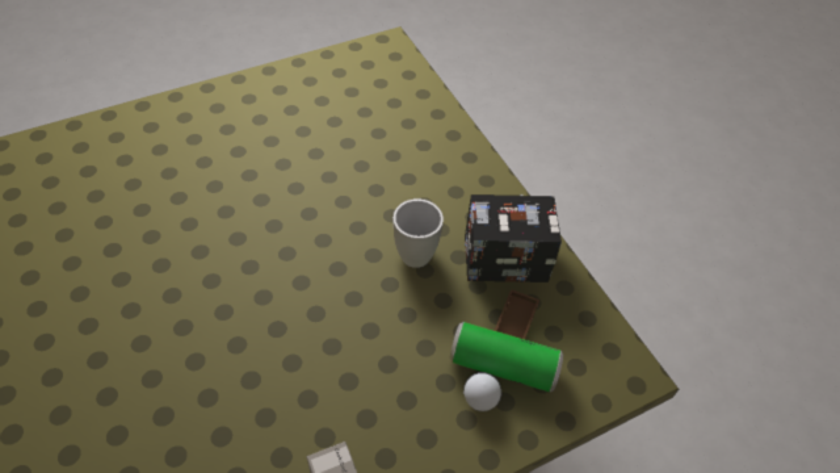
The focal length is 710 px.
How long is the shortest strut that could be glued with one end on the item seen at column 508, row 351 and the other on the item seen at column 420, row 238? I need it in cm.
11.0
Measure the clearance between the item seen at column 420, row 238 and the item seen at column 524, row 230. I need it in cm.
3.9
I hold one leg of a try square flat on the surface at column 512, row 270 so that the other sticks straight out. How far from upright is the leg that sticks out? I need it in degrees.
90
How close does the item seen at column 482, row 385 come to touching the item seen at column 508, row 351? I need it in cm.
0.5
